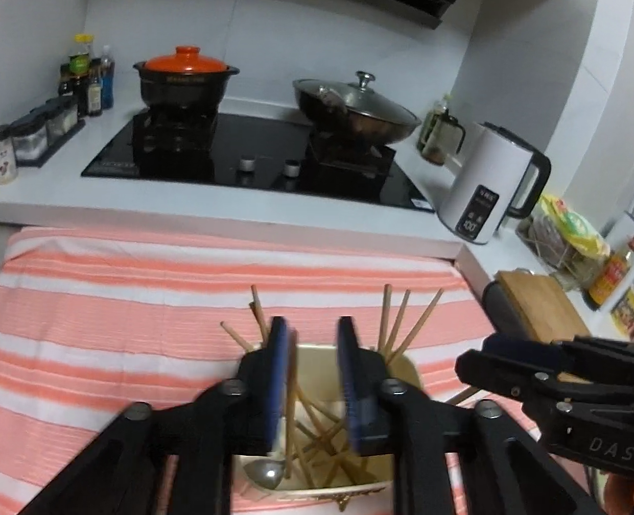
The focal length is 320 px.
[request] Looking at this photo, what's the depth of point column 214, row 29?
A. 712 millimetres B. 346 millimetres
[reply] A
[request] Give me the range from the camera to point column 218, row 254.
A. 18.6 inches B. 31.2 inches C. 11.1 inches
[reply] A
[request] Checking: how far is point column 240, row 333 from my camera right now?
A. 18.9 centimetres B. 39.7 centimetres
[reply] B
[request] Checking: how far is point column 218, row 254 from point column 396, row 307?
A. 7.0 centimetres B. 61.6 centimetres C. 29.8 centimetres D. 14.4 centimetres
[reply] C
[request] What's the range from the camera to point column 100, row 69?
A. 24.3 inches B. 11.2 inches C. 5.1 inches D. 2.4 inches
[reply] A
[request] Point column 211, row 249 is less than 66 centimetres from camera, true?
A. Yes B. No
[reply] A
